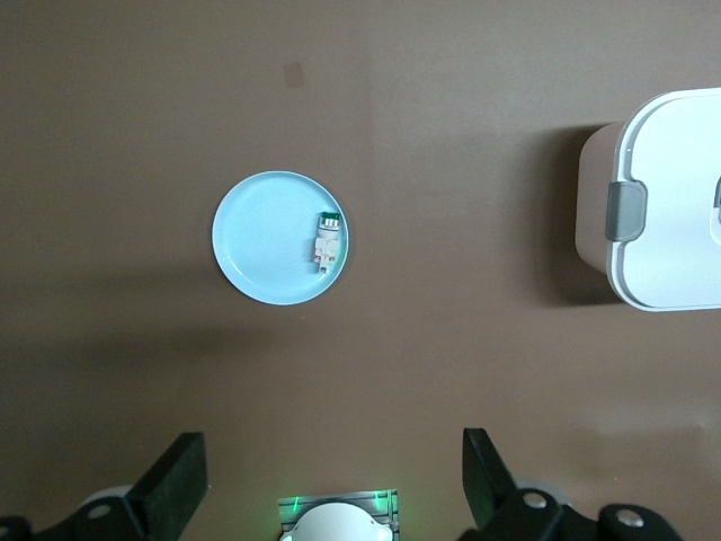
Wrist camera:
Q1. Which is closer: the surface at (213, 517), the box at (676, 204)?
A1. box at (676, 204)

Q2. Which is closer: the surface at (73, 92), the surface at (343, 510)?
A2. surface at (73, 92)

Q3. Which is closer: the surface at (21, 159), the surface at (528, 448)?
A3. surface at (21, 159)

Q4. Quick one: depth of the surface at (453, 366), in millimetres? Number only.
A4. 667

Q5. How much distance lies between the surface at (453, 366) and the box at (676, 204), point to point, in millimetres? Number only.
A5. 357

